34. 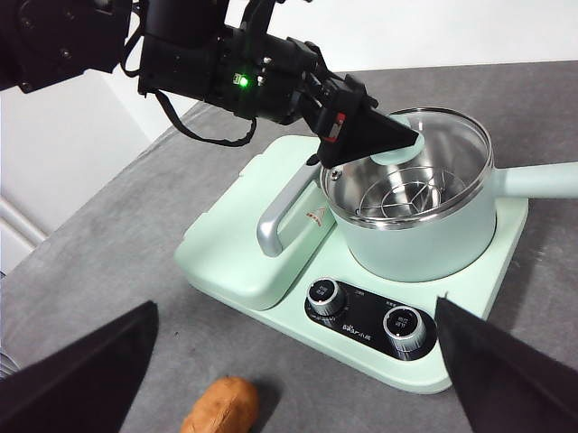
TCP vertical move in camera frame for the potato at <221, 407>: down
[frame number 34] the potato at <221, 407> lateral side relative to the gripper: left
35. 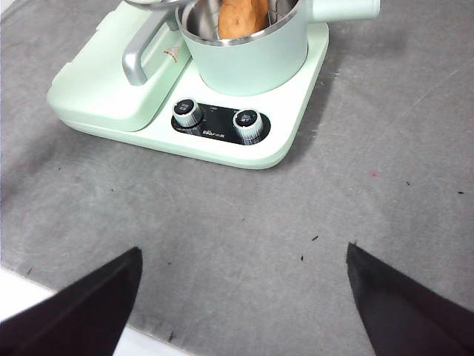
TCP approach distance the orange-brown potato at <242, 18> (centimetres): 33
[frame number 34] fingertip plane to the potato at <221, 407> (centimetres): 19
